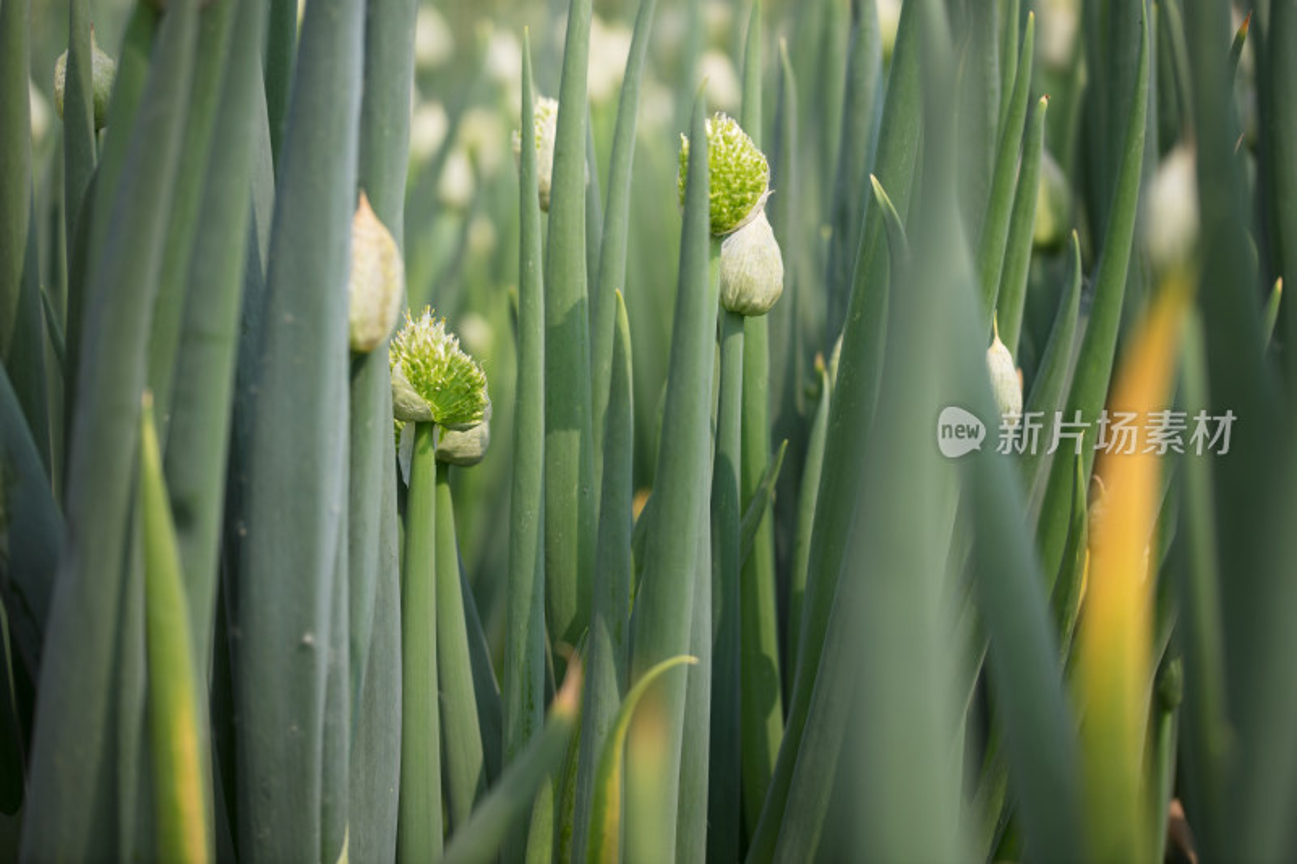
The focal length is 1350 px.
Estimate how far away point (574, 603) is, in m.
0.403
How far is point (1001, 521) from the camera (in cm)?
24.1
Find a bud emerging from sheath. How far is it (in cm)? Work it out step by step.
Pixel: (373, 279)
Endpoints: (362, 192), (373, 347)
Span in pixels = √((373 - 362)² + (347 - 192)²) = 155 px
Actual span ≈ 3.4 cm
Distance = focal length × actual span / span in pixels = 1350 × 3.4 / 155 = 29.6 cm
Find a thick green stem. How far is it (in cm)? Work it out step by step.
Pixel: (727, 597)
Endpoints: (722, 859), (727, 310)
Span in pixels = √((727 - 722)² + (859 - 310)²) = 549 px
Actual span ≈ 16.5 cm
Distance = focal length × actual span / span in pixels = 1350 × 16.5 / 549 = 40.6 cm
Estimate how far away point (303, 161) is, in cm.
27.4
